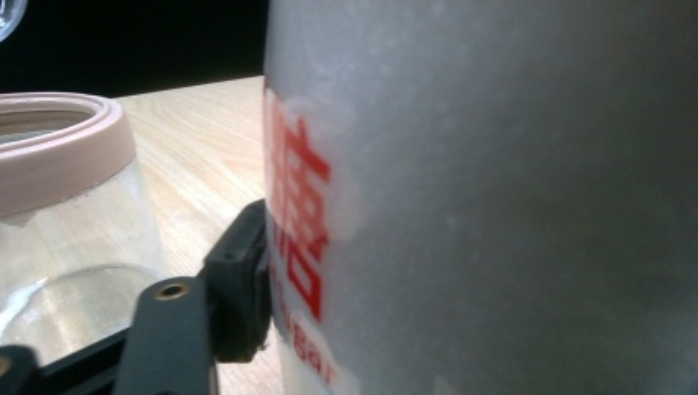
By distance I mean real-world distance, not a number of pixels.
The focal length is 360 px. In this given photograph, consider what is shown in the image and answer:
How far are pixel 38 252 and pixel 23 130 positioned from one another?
0.066 m

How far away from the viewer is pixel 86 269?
0.123 m

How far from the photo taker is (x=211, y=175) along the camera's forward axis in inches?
11.62

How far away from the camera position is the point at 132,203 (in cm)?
13.3

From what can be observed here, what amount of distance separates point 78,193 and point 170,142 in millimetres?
273

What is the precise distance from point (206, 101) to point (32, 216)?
1.381 ft

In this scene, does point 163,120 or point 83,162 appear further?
point 163,120

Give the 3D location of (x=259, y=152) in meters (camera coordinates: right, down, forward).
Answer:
(-0.085, -0.043, 0.340)

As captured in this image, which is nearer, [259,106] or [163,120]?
[163,120]

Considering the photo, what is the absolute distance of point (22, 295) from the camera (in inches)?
4.46

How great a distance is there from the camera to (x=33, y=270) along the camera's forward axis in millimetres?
110

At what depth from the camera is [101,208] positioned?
0.118 m

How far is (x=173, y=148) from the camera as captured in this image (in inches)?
13.46

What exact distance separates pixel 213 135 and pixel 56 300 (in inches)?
10.81

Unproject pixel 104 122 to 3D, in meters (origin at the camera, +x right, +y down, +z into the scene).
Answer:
(-0.081, -0.025, 0.119)

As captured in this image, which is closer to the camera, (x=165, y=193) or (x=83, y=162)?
(x=83, y=162)

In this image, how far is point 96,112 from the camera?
0.134m

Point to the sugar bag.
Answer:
(494, 190)
